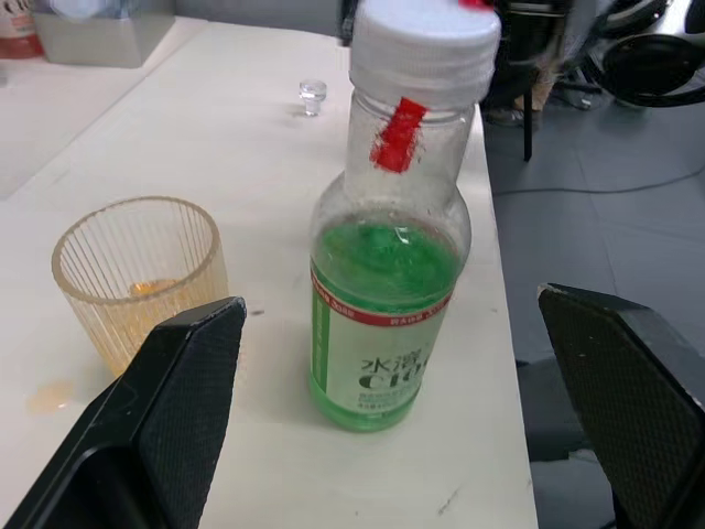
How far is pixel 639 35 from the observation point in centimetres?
30.4

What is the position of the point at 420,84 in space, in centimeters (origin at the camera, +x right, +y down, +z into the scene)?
(1.8, -4.5, 10.9)

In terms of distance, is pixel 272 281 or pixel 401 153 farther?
pixel 272 281

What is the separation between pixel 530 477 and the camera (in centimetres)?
21.6

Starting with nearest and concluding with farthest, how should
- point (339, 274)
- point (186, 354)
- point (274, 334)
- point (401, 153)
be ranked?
1. point (186, 354)
2. point (401, 153)
3. point (339, 274)
4. point (274, 334)

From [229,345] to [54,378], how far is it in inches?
8.38

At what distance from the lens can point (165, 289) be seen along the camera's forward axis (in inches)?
6.76

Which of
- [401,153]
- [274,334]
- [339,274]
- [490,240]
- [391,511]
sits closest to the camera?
[401,153]

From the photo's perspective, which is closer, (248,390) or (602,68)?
(248,390)

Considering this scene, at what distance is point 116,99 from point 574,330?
508 millimetres

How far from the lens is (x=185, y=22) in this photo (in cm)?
63.9

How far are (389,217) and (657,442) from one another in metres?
0.10

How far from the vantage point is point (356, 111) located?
126mm

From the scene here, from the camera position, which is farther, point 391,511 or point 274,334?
point 274,334

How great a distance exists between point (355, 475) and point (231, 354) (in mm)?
154

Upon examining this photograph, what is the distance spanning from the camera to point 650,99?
0.32m

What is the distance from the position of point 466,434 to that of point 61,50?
575 mm

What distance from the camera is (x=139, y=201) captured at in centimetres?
20.8

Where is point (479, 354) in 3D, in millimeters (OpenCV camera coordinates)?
(80, 57, 266)

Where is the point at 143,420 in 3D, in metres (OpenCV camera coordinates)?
(-0.027, 0.021, 0.057)

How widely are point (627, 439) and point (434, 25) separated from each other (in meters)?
0.10

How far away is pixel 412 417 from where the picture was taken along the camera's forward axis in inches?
9.27

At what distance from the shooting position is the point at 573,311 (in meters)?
0.09
